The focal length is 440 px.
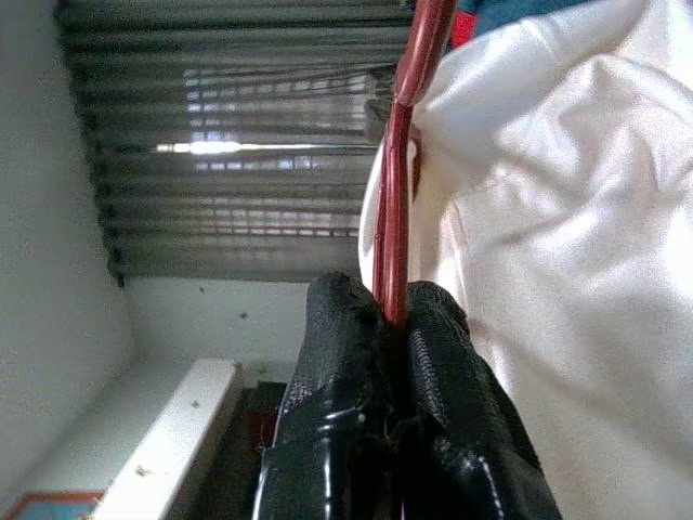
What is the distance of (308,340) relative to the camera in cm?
7.0

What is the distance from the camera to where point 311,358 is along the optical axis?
6.6cm

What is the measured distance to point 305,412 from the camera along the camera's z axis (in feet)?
0.196

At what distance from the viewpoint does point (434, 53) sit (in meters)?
0.087

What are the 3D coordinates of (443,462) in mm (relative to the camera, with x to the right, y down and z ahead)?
(13, 27, 57)

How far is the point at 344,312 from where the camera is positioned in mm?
72

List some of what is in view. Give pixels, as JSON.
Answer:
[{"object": "red hanger", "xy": [397, 195]}]

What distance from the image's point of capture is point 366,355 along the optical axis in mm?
64

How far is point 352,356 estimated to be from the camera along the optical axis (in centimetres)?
6.4

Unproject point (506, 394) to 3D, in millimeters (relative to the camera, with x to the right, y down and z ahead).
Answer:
(24, 20, 64)

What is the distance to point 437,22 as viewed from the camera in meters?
0.085
